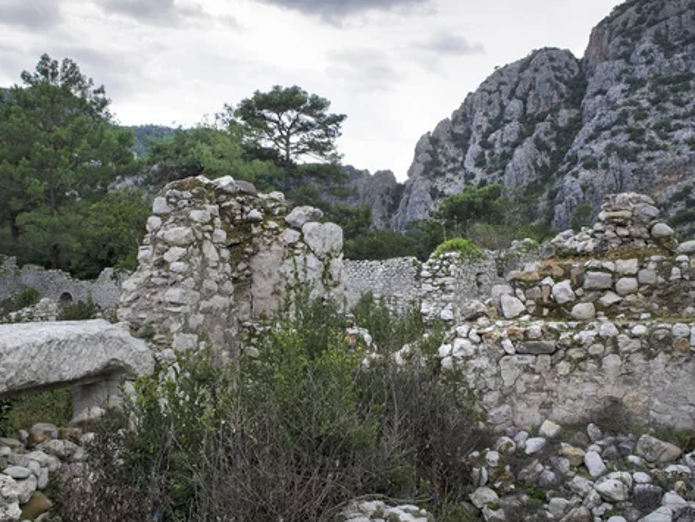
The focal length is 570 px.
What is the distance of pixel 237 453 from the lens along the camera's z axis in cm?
303

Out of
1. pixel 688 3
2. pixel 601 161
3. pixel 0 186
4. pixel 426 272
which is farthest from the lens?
pixel 688 3

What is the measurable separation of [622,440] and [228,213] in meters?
4.52

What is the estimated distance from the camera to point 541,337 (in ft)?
16.5

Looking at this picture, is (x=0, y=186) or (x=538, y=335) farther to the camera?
(x=0, y=186)

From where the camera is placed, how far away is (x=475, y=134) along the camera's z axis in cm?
6292

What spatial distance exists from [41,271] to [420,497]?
2340 centimetres

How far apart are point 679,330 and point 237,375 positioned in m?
3.59

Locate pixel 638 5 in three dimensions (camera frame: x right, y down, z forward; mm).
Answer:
(32133, -28308, 63979)

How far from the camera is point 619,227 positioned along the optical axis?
6.07 m

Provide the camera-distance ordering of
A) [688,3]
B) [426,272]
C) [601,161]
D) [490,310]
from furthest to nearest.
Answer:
[688,3]
[601,161]
[426,272]
[490,310]

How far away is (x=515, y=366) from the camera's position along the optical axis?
16.5 ft

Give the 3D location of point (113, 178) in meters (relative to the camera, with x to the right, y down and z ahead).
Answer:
(-10.68, -3.76, 25.51)

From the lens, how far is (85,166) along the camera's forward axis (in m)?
23.7

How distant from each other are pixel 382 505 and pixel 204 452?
3.41 ft

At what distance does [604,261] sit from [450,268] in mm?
12072

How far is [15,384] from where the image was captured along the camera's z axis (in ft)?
12.9

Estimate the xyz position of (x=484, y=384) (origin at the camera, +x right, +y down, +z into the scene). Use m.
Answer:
(1.20, 1.09, 5.09)

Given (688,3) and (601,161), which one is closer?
(601,161)

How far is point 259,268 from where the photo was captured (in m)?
6.69

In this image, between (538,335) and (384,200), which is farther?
(384,200)

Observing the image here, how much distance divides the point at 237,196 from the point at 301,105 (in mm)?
24421

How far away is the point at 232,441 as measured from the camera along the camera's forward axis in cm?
308
